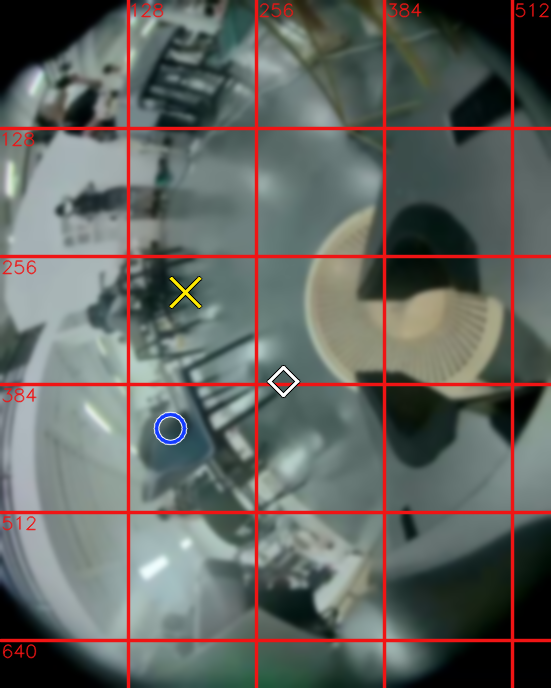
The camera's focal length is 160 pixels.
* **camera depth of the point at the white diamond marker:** 81.0 cm.
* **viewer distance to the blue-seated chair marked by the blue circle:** 83.1 cm.
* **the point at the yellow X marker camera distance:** 138.5 cm.
